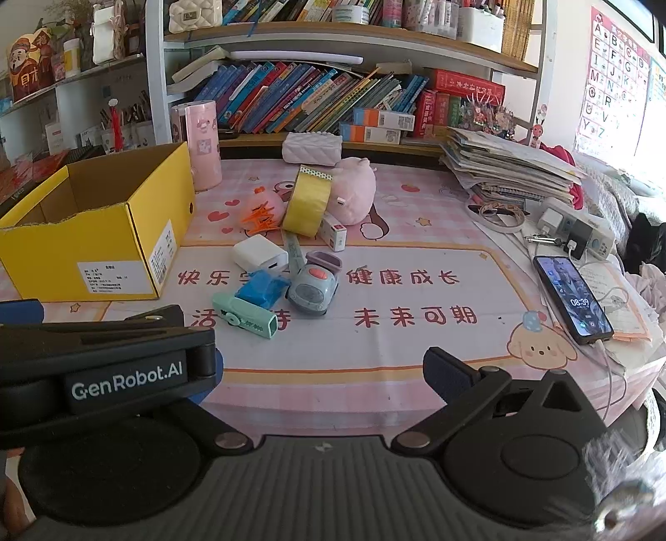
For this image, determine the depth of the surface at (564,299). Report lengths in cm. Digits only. 31.1
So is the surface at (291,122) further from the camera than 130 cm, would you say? No
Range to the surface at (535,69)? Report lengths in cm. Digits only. 50.5
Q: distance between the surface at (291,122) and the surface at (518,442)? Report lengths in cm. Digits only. 80.0
